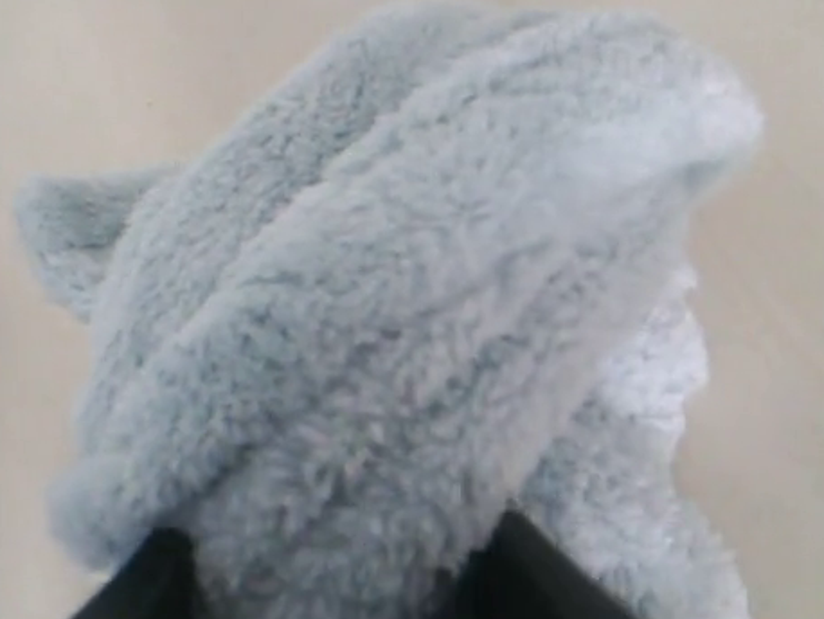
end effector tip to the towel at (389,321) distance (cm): 4
